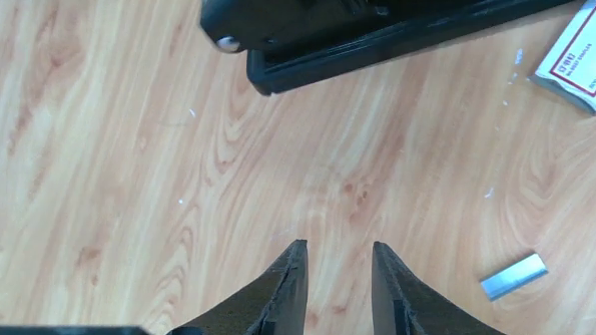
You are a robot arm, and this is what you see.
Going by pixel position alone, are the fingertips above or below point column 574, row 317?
above
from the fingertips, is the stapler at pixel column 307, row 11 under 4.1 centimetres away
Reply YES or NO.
NO
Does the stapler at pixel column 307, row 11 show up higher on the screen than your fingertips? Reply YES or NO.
YES
